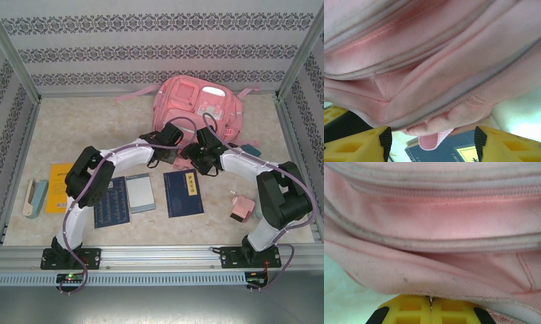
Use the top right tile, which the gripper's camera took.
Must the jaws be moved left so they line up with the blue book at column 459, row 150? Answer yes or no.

no

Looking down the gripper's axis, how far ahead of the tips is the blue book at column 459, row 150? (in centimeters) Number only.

2.2

